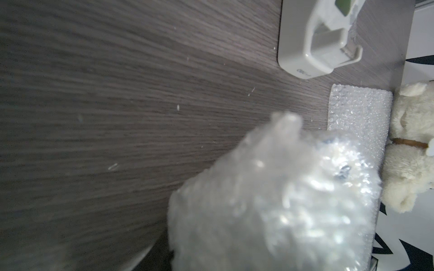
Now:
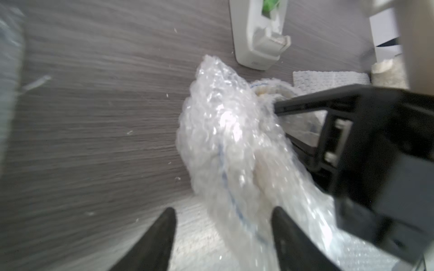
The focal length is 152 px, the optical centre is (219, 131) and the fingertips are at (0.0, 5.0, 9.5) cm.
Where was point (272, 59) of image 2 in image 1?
[325, 71]
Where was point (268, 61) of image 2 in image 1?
[318, 72]
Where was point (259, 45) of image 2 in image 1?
[320, 52]
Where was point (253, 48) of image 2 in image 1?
[309, 53]
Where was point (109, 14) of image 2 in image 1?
out of view
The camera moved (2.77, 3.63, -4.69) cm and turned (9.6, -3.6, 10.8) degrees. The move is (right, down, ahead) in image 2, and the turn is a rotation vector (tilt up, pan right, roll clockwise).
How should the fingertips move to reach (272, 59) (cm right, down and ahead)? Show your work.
In image 1: (325, 71)
Lens distortion: small
Without the rotation = (325, 71) rotated by (-9.6, 3.6, -10.8) degrees = (322, 78)
Shift in x = 322 - 272 = 50 px
Pixels from centre = 322 - 219 = 103 px
Depth = (focal length · move right - pixels from centre · move ahead) / shift = (152 · 2.77 - 103 · (-4.69)) / 50 = (421.04 - (-483.07)) / 50 = 904.11 / 50 = 18.1 cm
Right of the camera ≈ 6.3 cm
Down from the camera ≈ -8.1 cm
From the fingertips = (right, down, depth) - fingertips = (6.3, -8.1, 18.1) - (0.0, 5.0, 9.5) = (6.3, -13.1, 8.6) cm
Between the fingers? no
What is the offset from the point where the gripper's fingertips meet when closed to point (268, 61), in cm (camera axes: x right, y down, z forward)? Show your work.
In image 1: (318, 72)
Lens distortion: small
Without the rotation = (318, 72) rotated by (-9.6, 3.6, -10.8) degrees = (315, 80)
Shift in x = 315 - 268 = 47 px
Pixels from centre = 315 - 219 = 96 px
Depth = (focal length · move right - pixels from centre · move ahead) / shift = (152 · 2.77 - 96 · (-4.69)) / 47 = (421.04 - (-450.24)) / 47 = 871.28 / 47 = 18.5 cm
Right of the camera ≈ 5.9 cm
Down from the camera ≈ -8.0 cm
From the fingertips = (right, down, depth) - fingertips = (5.9, -8.0, 18.5) - (0.0, 5.0, 9.5) = (5.9, -13.0, 9.0) cm
Between the fingers? no
